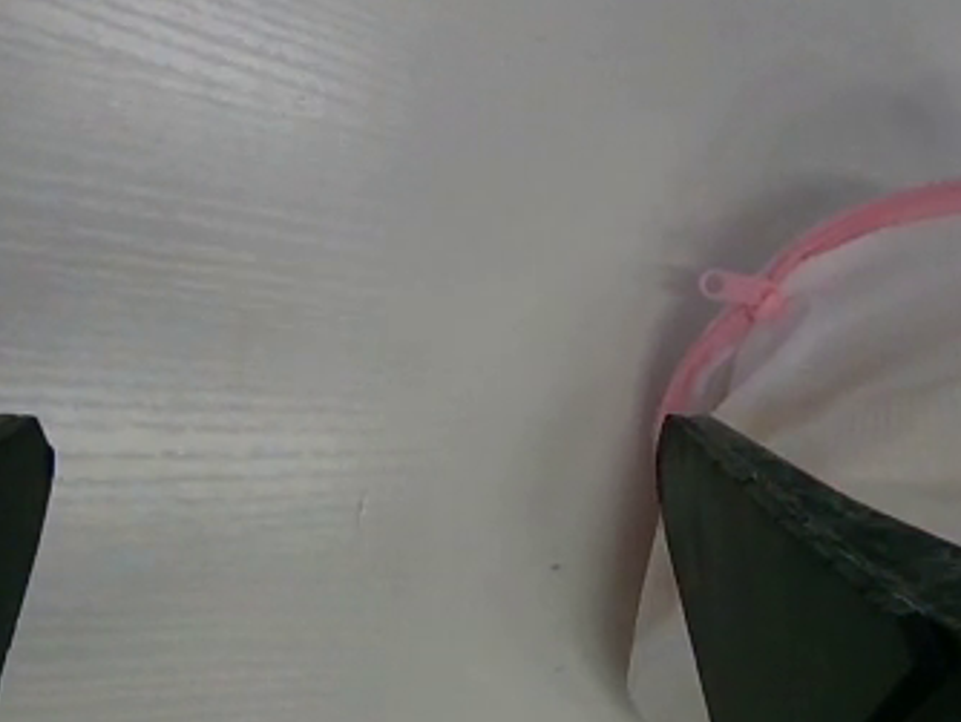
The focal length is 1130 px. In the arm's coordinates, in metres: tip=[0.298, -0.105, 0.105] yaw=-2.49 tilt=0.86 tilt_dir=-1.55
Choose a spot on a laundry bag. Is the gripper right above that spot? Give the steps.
Laundry bag: at (925, 352)
Spot straight below the gripper: (98, 304)
Error right in the picture: about 0.218 m
Error up in the picture: about -0.034 m
Picture right, in the arm's axes = (cos(yaw), sin(yaw)) = (cos(-2.49), sin(-2.49)) = (-0.795, -0.606)
Picture up, in the arm's axes = (-sin(yaw), cos(yaw)) = (0.606, -0.795)
Move = error right * picture right + error up * picture up = 0.218 * (-0.795, -0.606) + (-0.034) * (0.606, -0.795) = (-0.194, -0.105) m
New position = tip + move = (0.298, -0.105) + (-0.194, -0.105) = (0.104, -0.210) m
Distance to move = sqrt((-0.194)^2 + (-0.105)^2) = 0.221 m
Lined up (within 0.02 m)? 0.221 >= 0.02, so no
